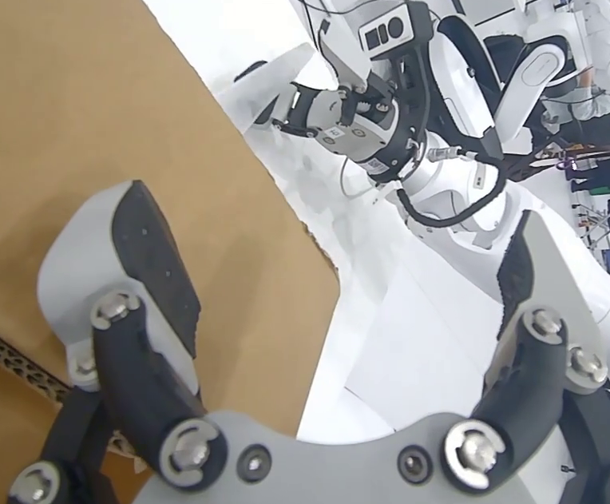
* **range delta the surface at (x=384, y=207) minus the surface at (x=576, y=398):** 45.3 centimetres
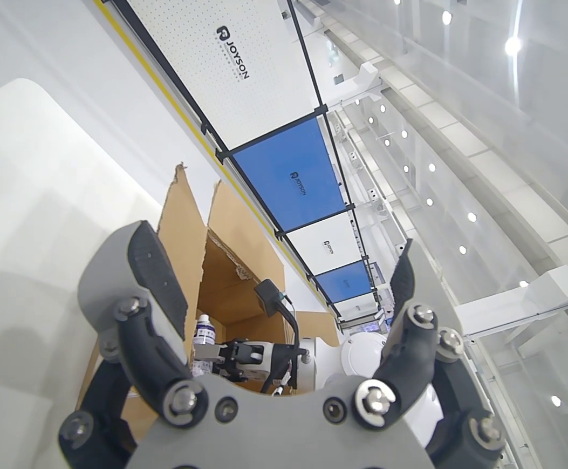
* **range delta the surface at (x=334, y=40) minus the surface at (x=535, y=198):** 311.8 centimetres
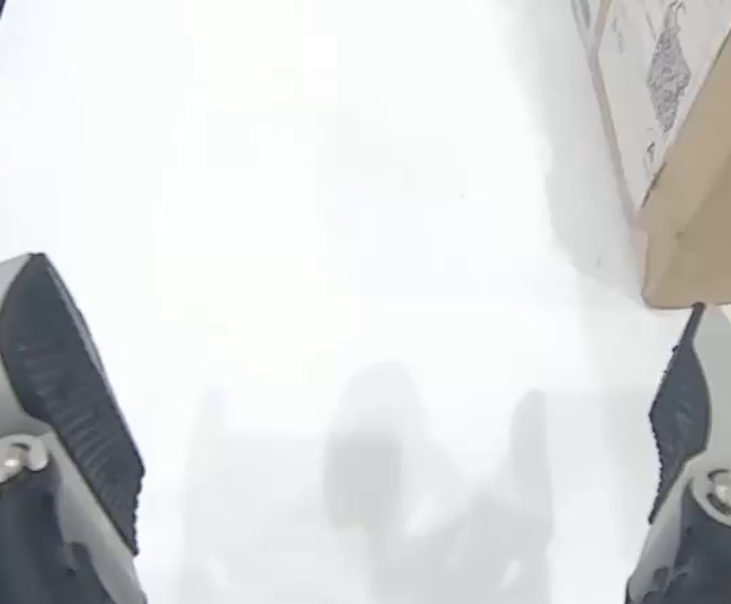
* **range delta the surface at (x=76, y=37) minus the surface at (x=344, y=470):** 10.2 centimetres
